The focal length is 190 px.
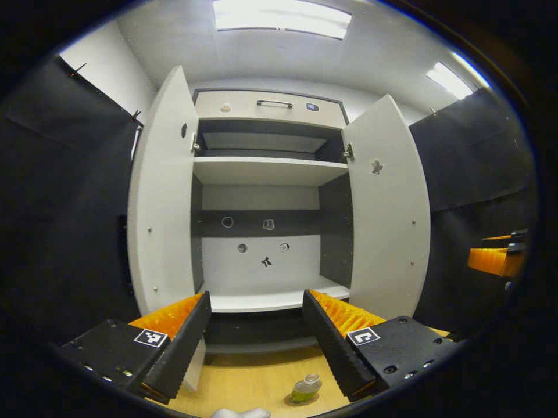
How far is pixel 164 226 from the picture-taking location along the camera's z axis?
250mm

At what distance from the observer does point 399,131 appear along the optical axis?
1.014 ft

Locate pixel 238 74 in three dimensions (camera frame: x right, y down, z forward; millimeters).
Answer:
(-342, -1465, 1307)

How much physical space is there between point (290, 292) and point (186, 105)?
642mm

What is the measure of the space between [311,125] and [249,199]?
363 millimetres

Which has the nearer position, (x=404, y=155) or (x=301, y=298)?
(x=404, y=155)

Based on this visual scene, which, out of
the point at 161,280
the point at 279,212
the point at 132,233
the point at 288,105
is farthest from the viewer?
the point at 279,212

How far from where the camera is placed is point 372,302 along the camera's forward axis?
0.379m

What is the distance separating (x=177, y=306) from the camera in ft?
0.351

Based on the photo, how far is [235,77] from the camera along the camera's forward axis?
1349 millimetres

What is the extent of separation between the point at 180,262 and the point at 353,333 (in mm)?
335

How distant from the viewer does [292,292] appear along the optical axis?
0.545m

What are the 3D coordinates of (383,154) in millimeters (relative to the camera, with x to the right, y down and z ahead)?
(246, -144, 370)

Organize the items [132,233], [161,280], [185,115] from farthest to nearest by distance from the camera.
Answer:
[185,115], [161,280], [132,233]

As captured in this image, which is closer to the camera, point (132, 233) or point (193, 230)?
point (132, 233)

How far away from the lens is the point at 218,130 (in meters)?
0.497

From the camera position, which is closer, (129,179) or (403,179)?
(403,179)

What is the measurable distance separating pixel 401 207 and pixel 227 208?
1.785 feet

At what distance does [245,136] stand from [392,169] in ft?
1.461

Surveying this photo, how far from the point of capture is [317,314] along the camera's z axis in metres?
0.110

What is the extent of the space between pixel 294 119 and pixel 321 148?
228 millimetres

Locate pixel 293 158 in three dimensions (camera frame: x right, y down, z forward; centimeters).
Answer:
(6.2, -23.2, 73.3)

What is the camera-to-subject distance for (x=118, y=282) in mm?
597
